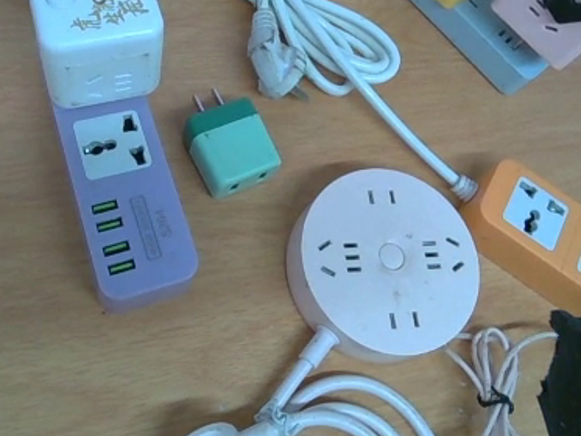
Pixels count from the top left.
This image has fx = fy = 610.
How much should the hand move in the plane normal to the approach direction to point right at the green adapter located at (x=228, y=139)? Left by 16 millimeters and down by 76 millimeters.
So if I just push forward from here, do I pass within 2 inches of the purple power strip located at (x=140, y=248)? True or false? False.
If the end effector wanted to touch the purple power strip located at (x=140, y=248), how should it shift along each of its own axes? Left by 55 millimeters, down by 105 millimeters and forward by 168 millimeters.
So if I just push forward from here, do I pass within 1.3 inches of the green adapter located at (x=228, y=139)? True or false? False.
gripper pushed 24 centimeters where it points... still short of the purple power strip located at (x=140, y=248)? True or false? False.
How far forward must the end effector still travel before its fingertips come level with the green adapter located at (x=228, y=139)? 228 millimeters.
